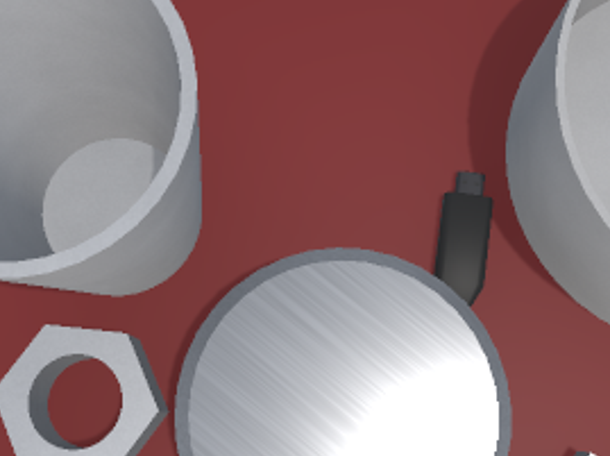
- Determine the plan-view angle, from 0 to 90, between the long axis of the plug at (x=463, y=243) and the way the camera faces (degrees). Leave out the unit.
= 10
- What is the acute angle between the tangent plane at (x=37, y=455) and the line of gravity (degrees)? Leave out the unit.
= 90
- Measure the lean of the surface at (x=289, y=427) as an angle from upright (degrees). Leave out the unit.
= 90
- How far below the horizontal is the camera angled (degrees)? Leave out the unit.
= 79
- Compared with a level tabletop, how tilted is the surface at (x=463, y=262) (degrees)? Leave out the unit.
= 0
